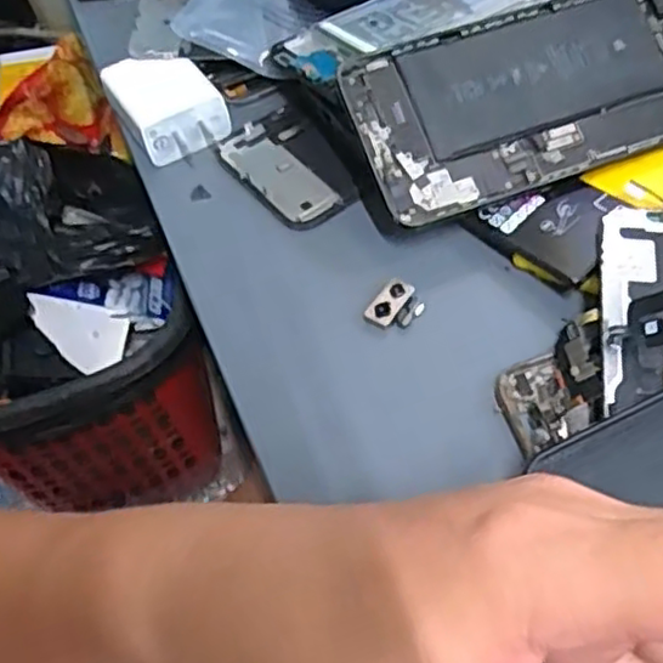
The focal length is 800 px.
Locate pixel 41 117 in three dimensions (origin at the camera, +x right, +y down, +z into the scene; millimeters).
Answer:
(-317, -237, 905)

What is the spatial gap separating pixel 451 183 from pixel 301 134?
0.290 feet

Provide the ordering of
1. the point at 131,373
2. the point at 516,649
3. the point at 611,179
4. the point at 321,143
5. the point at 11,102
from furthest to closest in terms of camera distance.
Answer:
the point at 11,102, the point at 131,373, the point at 321,143, the point at 611,179, the point at 516,649

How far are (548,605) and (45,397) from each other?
671 millimetres

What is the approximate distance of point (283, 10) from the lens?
39.0 centimetres

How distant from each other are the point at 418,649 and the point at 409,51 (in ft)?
0.785

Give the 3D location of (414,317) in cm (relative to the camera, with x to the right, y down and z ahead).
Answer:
(3.2, -0.5, 30.1)

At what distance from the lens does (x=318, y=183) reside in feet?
1.133

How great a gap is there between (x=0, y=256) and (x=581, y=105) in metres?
0.646

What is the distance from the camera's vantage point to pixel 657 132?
31.4 centimetres

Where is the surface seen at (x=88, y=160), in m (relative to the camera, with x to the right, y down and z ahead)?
(-0.237, -0.168, 0.804)

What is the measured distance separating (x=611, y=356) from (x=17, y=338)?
2.158ft

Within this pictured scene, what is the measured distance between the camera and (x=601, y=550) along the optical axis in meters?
0.151

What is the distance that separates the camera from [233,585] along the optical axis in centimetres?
19.3

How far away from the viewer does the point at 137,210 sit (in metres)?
0.829

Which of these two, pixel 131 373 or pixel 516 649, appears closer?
pixel 516 649

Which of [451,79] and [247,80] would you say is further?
[247,80]

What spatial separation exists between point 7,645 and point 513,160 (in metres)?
0.248

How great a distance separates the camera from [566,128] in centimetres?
31.3

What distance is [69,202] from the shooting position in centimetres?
82.0

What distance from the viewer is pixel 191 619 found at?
0.650 feet

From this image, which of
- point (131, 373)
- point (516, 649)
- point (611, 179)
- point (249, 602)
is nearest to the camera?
point (516, 649)

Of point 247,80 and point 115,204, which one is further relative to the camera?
point 115,204
